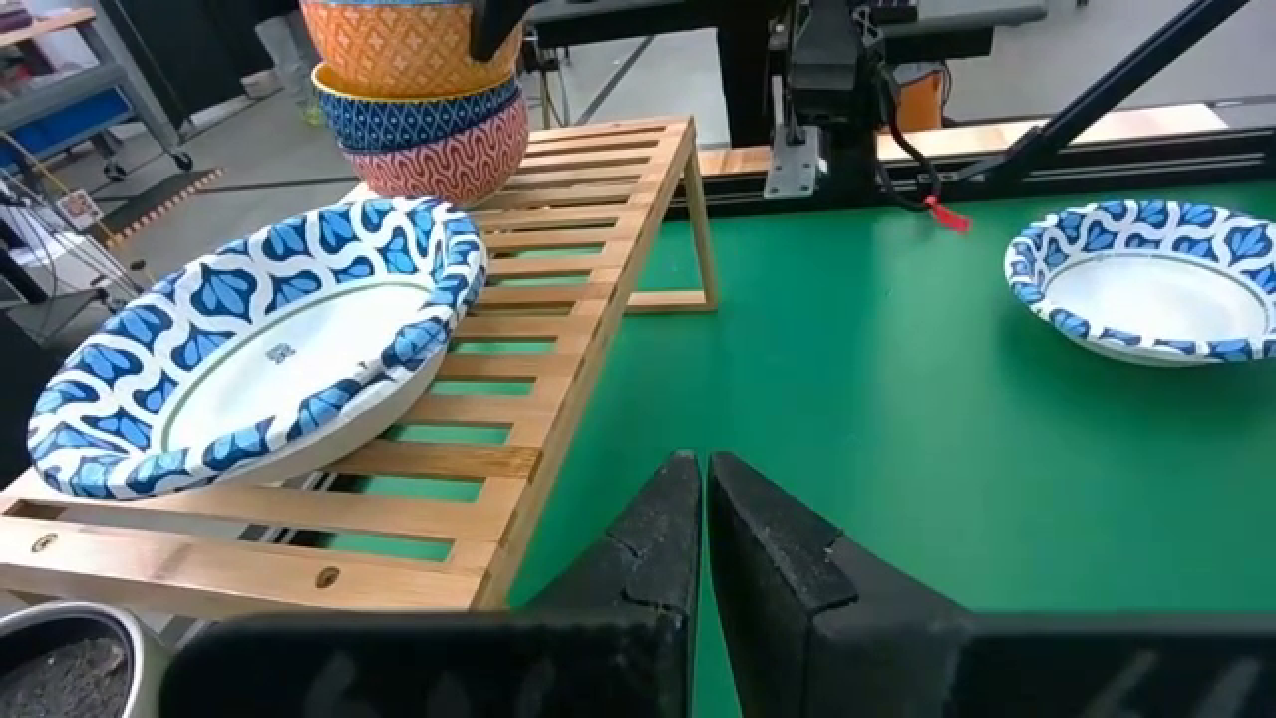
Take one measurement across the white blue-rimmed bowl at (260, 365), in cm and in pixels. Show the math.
True size ≈ 16.9 cm
Opposite edges: (32, 454), (486, 268)
Size in the image = √((486 − 32)² + (454 − 268)²) = 491 px
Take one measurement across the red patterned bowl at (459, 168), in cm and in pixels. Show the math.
True size ≈ 10.2 cm
Opposite edges: (371, 187), (528, 139)
Size in the image = √((528 − 371)² + (187 − 139)²) = 164 px
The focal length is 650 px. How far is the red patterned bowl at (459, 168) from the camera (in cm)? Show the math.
Depth = focal length × true size ÷ size in the image = 650 × 10.2 ÷ 164 = 40.4 cm
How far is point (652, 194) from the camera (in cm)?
39.3
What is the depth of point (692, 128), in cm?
48.3
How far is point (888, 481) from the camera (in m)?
0.41
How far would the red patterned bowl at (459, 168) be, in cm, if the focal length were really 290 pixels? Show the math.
Depth = focal length × true size ÷ size in the image = 290 × 10.2 ÷ 164 = 18.0 cm
